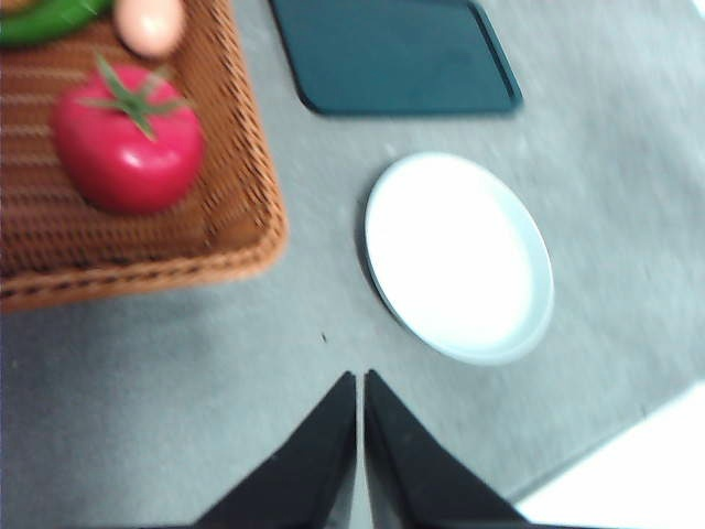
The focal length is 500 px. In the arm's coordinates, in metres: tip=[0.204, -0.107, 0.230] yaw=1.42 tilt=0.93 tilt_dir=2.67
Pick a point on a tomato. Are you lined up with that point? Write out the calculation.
Tomato: at (127, 137)
Spot straight below the gripper: (220, 477)
Error right in the picture ≈ -0.082 m
Error up in the picture ≈ 0.149 m
Picture right, in the arm's axes = (cos(yaw), sin(yaw)) = (cos(1.42), sin(1.42)) = (0.150, 0.989)
Picture up, in the arm's axes = (-sin(yaw), cos(yaw)) = (-0.989, 0.150)
Move = error right × picture right + error up × picture up = -0.082 × (0.150, 0.989) + 0.149 × (-0.989, 0.150) = (-0.160, -0.059) m
Target = tip + move = (0.204, -0.107) + (-0.160, -0.059) = (0.044, -0.166) m
Distance to move = √((-0.160)² + (-0.059)²) = 0.171 m
Lined up (within 0.02 m)? 0.171 ≥ 0.02, so no
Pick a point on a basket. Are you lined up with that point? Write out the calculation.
Basket: at (237, 220)
Spot straight below the gripper: (220, 477)
Error right in the picture ≈ -0.017 m, after correcting for the viewing angle (in raw pixels, the point is right of the landing spot)
Error up in the picture ≈ 0.144 m
Picture right, in the arm's axes = (cos(yaw), sin(yaw)) = (cos(1.42), sin(1.42)) = (0.150, 0.989)
Picture up, in the arm's axes = (-sin(yaw), cos(yaw)) = (-0.989, 0.150)
Move = error right × picture right + error up × picture up = -0.017 × (0.150, 0.989) + 0.144 × (-0.989, 0.150) = (-0.145, 0.005) m
Target = tip + move = (0.204, -0.107) + (-0.145, 0.005) = (0.059, -0.102) m
Distance to move = √((-0.145)² + 0.005²) = 0.145 m
Lined up (within 0.02 m)? 0.145 ≥ 0.02, so no
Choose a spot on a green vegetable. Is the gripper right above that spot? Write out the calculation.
Green vegetable: at (44, 17)
Spot straight below the gripper: (220, 477)
Error right in the picture ≈ -0.153 m
Error up in the picture ≈ 0.257 m
Picture right, in the arm's axes = (cos(yaw), sin(yaw)) = (cos(1.42), sin(1.42)) = (0.150, 0.989)
Picture up, in the arm's axes = (-sin(yaw), cos(yaw)) = (-0.989, 0.150)
Move = error right × picture right + error up × picture up = -0.153 × (0.150, 0.989) + 0.257 × (-0.989, 0.150) = (-0.277, -0.113) m
Target = tip + move = (0.204, -0.107) + (-0.277, -0.113) = (-0.073, -0.220) m
Distance to move = √((-0.277)² + (-0.113)²) = 0.299 m
Lined up (within 0.02 m)? 0.299 ≥ 0.02, so no
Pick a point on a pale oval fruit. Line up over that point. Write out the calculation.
Pale oval fruit: at (149, 22)
Spot straight below the gripper: (220, 477)
Error right in the picture ≈ -0.094 m
Error up in the picture ≈ 0.272 m
Picture right, in the arm's axes = (cos(yaw), sin(yaw)) = (cos(1.42), sin(1.42)) = (0.150, 0.989)
Picture up, in the arm's axes = (-sin(yaw), cos(yaw)) = (-0.989, 0.150)
Move = error right × picture right + error up × picture up = -0.094 × (0.150, 0.989) + 0.272 × (-0.989, 0.150) = (-0.283, -0.052) m
Target = tip + move = (0.204, -0.107) + (-0.283, -0.052) = (-0.079, -0.159) m
Distance to move = √((-0.283)² + (-0.052)²) = 0.288 m
Already lined up (within 0.02 m)? 0.288 ≥ 0.02, so no
